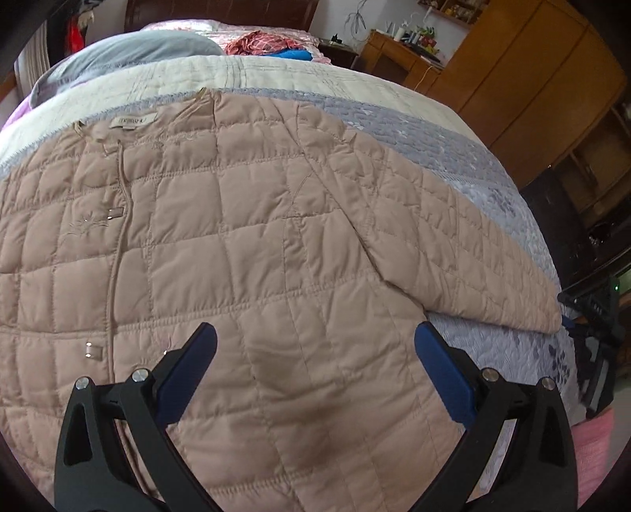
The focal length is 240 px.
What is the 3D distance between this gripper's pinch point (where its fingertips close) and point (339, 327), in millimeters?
33

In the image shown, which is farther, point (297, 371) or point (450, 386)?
point (297, 371)

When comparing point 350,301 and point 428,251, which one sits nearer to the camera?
point 350,301

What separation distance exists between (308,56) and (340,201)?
135.5 cm

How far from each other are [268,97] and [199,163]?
0.133 metres

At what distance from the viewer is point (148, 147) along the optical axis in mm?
171

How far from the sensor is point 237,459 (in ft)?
0.307

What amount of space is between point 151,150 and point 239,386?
0.698 feet

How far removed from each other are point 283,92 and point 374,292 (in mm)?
285

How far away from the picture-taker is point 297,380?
5.21 inches

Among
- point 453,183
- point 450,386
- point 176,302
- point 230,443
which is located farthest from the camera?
point 453,183

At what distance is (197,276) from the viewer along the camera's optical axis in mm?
143

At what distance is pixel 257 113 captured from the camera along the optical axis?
230 millimetres

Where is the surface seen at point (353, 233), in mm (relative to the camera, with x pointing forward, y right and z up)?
(196, 30, 21)

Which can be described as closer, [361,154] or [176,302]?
[176,302]

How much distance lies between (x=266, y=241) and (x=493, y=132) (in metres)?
1.765

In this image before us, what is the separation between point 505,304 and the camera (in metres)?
0.230

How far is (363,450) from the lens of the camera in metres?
0.123

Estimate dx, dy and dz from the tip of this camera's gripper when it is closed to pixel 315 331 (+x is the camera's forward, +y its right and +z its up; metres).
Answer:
(0.022, -0.001, -0.012)

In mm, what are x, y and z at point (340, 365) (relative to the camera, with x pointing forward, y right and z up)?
(147, 15, -69)

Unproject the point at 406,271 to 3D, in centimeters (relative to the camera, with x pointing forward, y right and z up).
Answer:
(18.6, 7.2, -0.9)

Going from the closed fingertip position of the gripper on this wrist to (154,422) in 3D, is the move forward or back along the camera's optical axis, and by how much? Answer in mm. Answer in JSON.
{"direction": "back", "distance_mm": 88}

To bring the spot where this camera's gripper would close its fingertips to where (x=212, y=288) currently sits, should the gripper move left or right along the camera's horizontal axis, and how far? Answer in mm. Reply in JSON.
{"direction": "left", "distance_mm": 66}

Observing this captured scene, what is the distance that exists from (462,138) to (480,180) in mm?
152

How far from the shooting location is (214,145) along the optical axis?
0.194m

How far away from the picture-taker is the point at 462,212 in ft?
0.891

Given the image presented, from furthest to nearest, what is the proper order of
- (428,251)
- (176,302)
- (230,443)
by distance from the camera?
1. (428,251)
2. (176,302)
3. (230,443)
